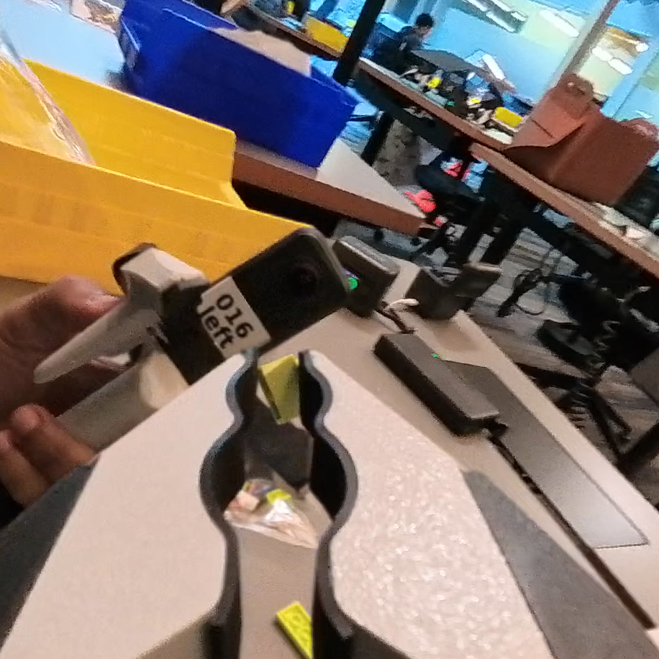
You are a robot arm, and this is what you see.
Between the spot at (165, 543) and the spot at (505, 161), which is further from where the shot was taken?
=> The farther one is the spot at (505, 161).
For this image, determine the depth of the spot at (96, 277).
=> About 44.3 centimeters from the camera.
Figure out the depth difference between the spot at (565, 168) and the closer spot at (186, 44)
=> The spot at (565, 168) is farther by 154.8 centimeters.
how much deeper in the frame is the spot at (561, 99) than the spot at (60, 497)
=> Close to 220.3 centimeters.
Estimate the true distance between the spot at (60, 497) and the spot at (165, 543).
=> Around 2.0 centimeters, point to point.
